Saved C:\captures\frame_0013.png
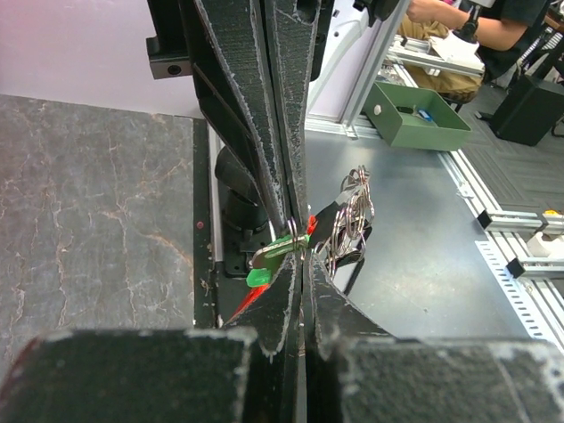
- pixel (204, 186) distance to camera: 610 mm
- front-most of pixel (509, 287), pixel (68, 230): Pixel (68, 230)
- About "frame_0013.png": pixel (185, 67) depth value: 175 mm
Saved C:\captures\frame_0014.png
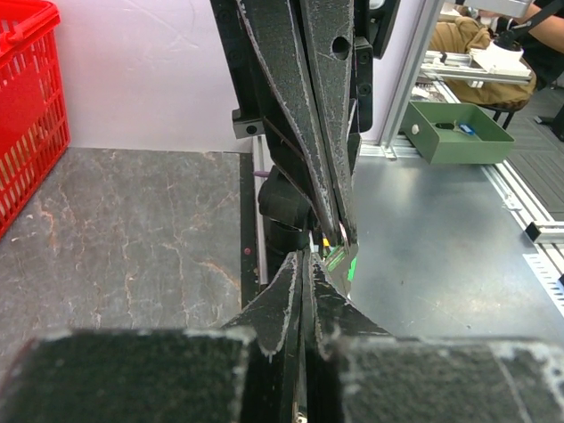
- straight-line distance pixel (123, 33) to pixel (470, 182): 719 mm
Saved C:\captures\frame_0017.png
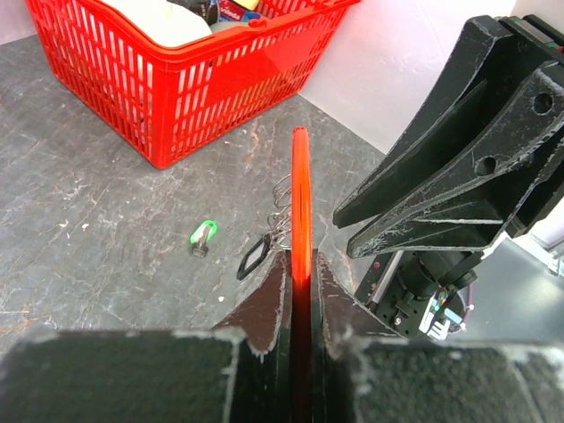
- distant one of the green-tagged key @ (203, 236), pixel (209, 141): Pixel (209, 141)
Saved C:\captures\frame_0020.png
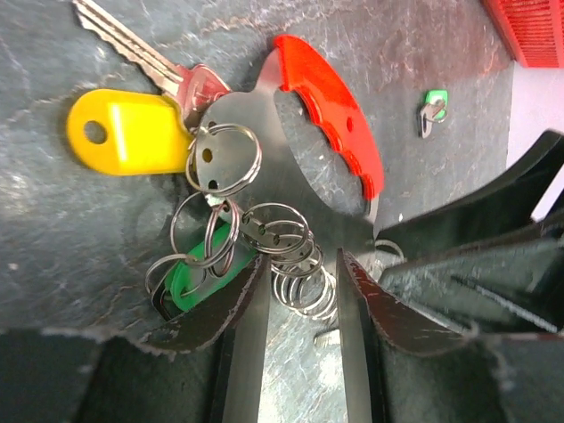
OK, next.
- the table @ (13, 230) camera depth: 89 mm
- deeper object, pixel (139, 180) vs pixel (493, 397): Pixel (139, 180)
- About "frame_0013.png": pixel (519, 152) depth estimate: 2821 mm
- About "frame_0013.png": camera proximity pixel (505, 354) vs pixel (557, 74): Pixel (505, 354)
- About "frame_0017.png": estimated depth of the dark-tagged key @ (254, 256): 570 mm
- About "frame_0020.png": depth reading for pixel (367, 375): 66 mm
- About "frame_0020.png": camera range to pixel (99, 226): 104 mm
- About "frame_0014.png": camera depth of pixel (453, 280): 596 mm
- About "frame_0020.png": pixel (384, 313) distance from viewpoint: 86 mm
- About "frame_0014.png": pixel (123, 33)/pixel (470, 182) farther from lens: Pixel (470, 182)
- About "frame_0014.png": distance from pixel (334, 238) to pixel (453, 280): 513 mm
